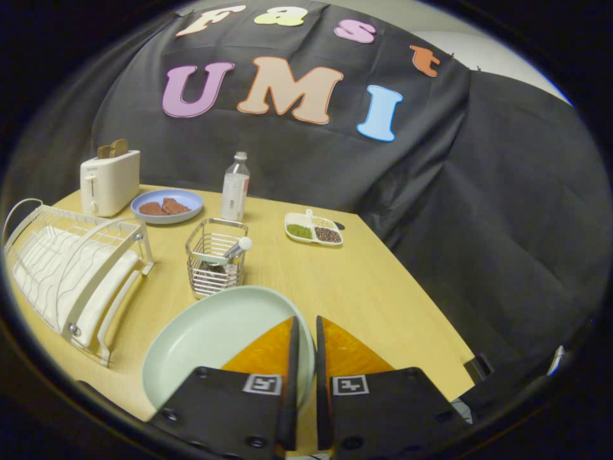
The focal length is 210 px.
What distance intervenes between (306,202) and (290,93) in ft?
1.70

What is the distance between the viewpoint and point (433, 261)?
0.83 metres

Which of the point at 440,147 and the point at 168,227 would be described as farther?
the point at 440,147

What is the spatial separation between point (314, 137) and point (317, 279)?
2.005ft

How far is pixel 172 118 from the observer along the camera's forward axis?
1.921ft

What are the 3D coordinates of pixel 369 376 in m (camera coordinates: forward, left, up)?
(0.062, -0.025, -0.069)

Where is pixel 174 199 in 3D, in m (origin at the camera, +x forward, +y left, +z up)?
(0.554, 0.411, 0.112)

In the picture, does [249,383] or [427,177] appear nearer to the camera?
[249,383]

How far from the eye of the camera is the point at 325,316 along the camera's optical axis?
1.051ft

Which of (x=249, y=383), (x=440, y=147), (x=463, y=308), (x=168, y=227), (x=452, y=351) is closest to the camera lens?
(x=249, y=383)

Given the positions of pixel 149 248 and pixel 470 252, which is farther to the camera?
pixel 470 252

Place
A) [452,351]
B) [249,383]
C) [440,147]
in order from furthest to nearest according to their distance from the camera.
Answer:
[440,147]
[452,351]
[249,383]

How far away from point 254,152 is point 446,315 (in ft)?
3.63

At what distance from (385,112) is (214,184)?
78.8 centimetres

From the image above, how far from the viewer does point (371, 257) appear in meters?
0.53

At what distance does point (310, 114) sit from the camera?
0.68 m

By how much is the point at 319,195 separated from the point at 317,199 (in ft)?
0.06

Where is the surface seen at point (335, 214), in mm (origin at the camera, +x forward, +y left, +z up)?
(759, -106, 63)

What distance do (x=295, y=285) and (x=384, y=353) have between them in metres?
0.21

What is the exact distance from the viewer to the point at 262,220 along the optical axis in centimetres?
59.3

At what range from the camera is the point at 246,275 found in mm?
373

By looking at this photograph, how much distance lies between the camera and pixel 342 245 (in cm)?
55.6

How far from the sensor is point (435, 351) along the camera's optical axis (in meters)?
0.27
